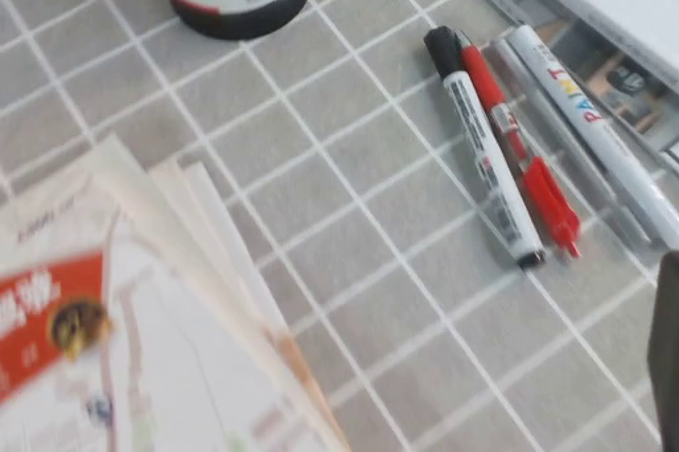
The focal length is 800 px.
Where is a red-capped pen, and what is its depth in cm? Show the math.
Position in the image: (544, 193)
Opposite edges: (461, 50), (576, 247)
Apparent size = √((576 - 461)² + (247 - 50)²) = 228 px
Actual size ≈ 12.4 cm
Depth = focal length · actual size / apparent size = 800 · 12.4 / 228 = 43.5 cm
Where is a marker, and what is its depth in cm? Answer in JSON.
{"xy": [511, 217], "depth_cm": 39.7}
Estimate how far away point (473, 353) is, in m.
0.381
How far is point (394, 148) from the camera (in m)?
0.429
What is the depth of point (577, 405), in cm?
37.1
